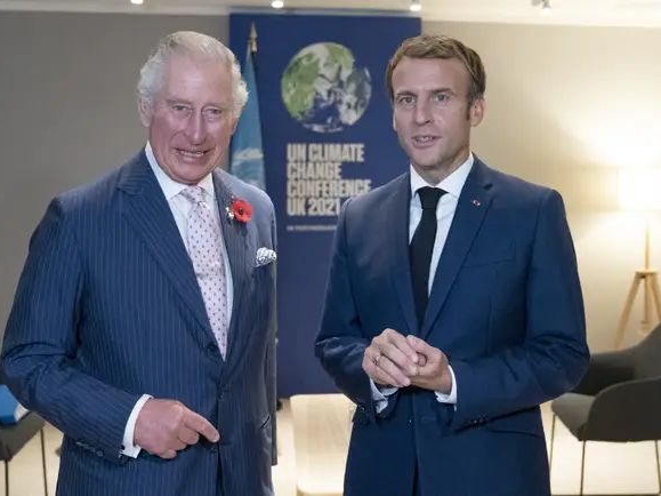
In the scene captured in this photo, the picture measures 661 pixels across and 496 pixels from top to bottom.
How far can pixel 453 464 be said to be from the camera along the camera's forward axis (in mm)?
2053

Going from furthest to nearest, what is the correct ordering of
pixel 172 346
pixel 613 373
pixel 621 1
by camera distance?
pixel 621 1, pixel 613 373, pixel 172 346

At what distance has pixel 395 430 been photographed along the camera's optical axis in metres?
2.10

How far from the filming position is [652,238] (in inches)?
292

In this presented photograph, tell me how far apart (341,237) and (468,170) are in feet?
1.21

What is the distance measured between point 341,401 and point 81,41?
11.9 ft

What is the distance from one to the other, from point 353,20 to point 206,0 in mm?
1153

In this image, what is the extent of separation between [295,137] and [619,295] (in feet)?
9.90

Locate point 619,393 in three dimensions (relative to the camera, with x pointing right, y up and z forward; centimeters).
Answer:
(148, -74, 453)

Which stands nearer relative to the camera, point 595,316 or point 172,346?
point 172,346

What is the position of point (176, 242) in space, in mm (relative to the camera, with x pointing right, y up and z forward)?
(-357, 12, 2040)

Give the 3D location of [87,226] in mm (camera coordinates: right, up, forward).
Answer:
(-553, 48, 2004)

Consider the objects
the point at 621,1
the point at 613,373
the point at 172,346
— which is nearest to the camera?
the point at 172,346

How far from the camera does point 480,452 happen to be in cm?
206

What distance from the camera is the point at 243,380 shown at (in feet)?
7.05

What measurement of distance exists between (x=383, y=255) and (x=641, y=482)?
154 inches

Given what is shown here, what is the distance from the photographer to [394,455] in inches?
82.5

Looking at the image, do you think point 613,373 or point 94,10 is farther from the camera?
point 94,10

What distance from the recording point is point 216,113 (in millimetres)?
2057

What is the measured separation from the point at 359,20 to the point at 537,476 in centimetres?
537

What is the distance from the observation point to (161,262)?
79.5 inches

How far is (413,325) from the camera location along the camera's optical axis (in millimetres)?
2080

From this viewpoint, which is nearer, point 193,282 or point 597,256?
point 193,282
